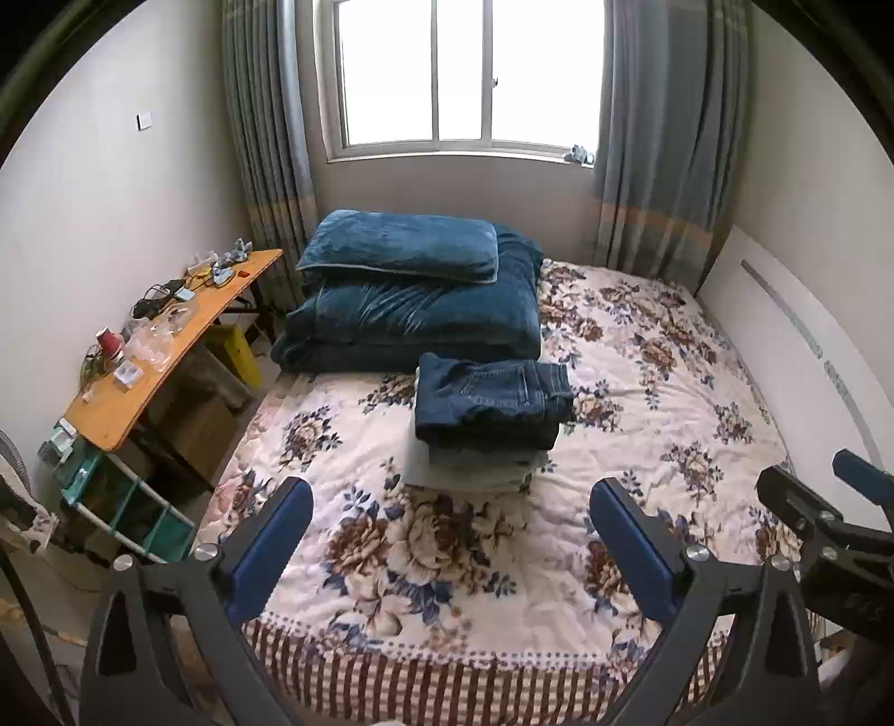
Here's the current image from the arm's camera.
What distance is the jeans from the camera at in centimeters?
60.2 centimeters
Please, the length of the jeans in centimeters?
28.0 centimeters
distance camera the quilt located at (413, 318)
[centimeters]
95.1 centimeters
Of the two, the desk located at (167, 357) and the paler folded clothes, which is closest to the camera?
the paler folded clothes
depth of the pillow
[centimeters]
102.8 centimeters
